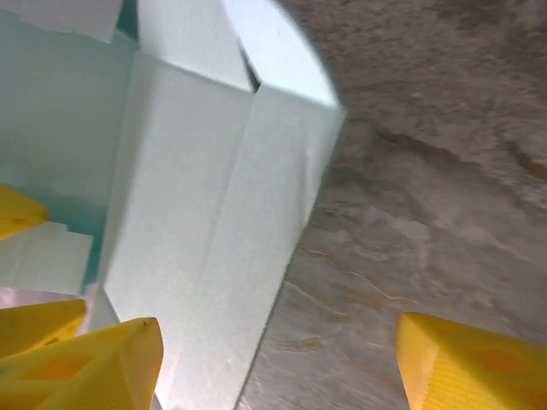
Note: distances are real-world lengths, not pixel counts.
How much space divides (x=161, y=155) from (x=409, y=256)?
129 mm

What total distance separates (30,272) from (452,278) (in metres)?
0.214

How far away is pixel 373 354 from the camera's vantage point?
0.430 ft

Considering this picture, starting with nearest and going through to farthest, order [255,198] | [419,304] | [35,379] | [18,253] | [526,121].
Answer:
[35,379], [526,121], [419,304], [255,198], [18,253]

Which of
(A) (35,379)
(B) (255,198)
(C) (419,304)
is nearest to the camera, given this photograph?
(A) (35,379)

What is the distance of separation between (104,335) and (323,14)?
13.3 centimetres

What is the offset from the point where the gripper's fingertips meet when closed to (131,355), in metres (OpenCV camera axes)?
(-0.034, -0.001, -0.017)

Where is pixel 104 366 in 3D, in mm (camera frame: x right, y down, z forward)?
(-34, 32, 66)

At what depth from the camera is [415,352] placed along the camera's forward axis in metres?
0.082

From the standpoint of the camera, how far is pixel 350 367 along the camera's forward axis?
0.450 ft

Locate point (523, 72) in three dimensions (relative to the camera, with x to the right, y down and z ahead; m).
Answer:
(0.073, -0.039, 0.097)

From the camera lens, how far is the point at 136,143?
184 mm

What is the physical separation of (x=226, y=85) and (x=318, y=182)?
2.53 inches

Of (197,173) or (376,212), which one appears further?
(197,173)

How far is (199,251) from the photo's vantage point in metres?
0.165

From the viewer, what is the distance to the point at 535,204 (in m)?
0.097

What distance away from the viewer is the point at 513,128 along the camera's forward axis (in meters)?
0.099

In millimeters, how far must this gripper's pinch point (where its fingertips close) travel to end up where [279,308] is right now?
64

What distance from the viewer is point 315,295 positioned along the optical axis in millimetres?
144

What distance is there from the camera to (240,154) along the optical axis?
0.152 m

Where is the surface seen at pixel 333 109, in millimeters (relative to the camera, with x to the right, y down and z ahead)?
(23, -38, 132)

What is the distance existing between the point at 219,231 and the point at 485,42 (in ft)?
0.408

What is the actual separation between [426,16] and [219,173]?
10.2 cm

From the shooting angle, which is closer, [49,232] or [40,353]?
[40,353]

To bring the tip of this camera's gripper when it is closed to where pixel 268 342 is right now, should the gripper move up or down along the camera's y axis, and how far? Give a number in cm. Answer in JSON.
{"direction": "down", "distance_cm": 3.1}

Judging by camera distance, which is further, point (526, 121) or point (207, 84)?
point (207, 84)

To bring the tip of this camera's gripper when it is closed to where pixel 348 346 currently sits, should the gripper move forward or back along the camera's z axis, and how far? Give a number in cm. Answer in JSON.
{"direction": "forward", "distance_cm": 4.4}
